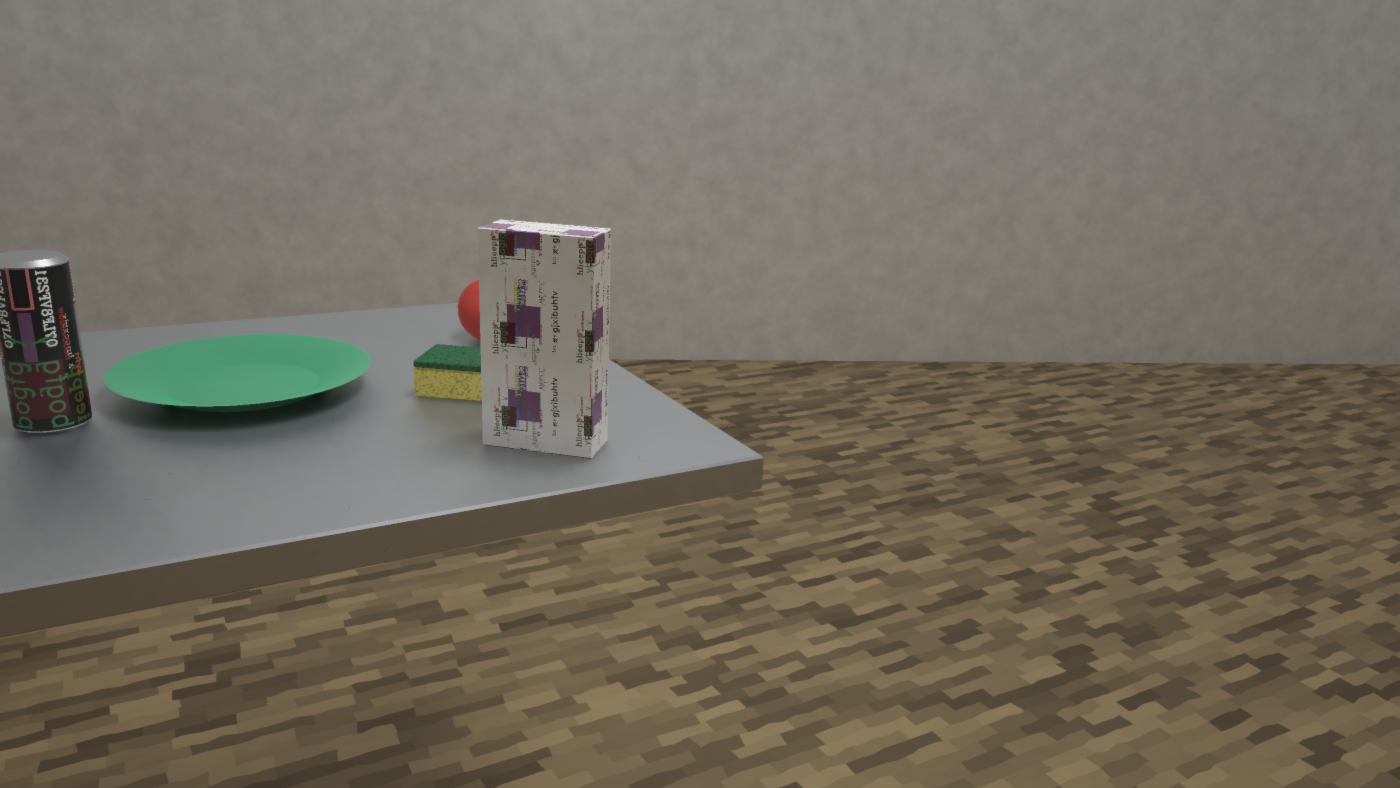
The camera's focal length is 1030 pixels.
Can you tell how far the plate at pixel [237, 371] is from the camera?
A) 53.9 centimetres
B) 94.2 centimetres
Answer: B)
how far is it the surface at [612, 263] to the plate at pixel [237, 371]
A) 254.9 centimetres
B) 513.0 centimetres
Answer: A)
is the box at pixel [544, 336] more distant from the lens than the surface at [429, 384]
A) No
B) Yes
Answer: A)
